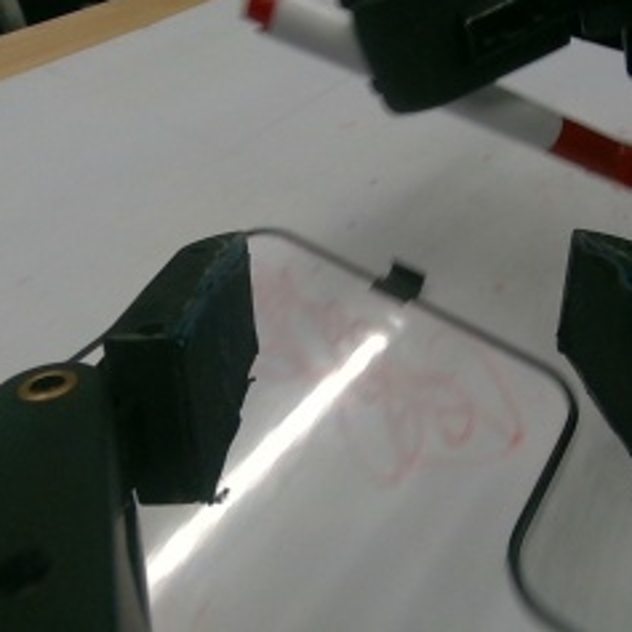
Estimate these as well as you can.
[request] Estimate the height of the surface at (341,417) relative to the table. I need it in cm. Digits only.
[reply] 0.0
